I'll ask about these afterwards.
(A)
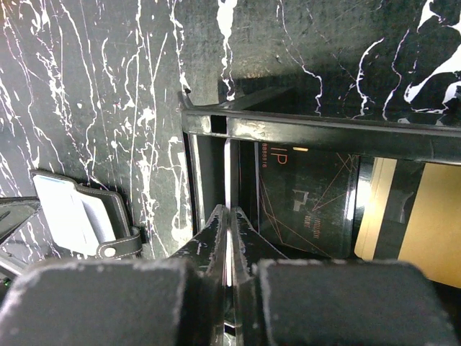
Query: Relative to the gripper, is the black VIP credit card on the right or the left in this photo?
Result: right
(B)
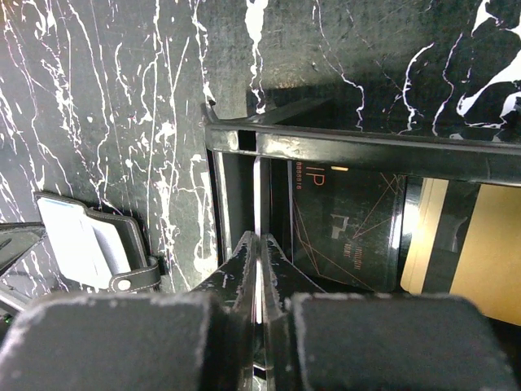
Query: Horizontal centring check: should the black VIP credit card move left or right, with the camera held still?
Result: left
